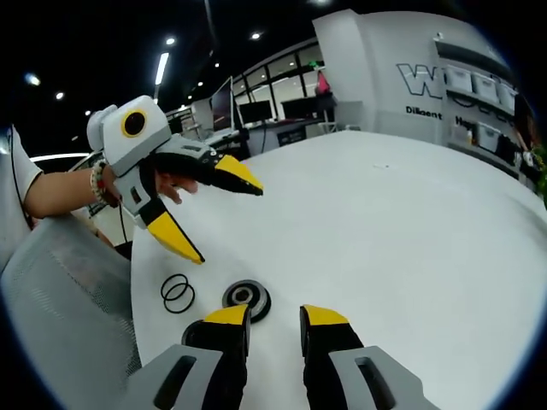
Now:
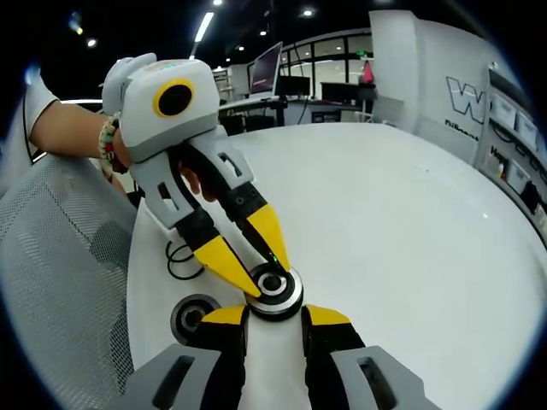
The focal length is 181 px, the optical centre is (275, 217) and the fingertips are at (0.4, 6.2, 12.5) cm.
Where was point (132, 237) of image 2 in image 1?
[131, 284]
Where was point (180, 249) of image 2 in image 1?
[173, 289]
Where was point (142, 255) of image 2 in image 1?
[142, 298]
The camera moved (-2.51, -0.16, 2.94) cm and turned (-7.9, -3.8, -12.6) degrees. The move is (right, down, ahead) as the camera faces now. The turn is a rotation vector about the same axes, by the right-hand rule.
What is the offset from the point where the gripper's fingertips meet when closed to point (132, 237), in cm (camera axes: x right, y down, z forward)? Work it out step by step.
Same point in image 1: (131, 284)
Lens distortion: too large to triangulate
Depth by eye ≈ 18.5 cm
Right of the camera ≈ -19.0 cm
Down from the camera ≈ 2.7 cm
Offset = (right, down, depth) - fingertips = (-19.0, 2.7, 18.5) - (0.4, 6.2, 12.5) = (-19.4, -3.5, 6.0) cm
Would closing now pinch that exact spot? no
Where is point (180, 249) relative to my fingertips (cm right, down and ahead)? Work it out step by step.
Same point in image 1: (173, 289)
Lens distortion: too large to triangulate
Depth by eye ≈ 17.0 cm
Right of the camera ≈ -10.0 cm
Down from the camera ≈ 3.4 cm
Offset = (right, down, depth) - fingertips = (-10.0, 3.4, 17.0) - (0.4, 6.2, 12.5) = (-10.4, -2.8, 4.5) cm
Would closing now pinch that exact spot? no
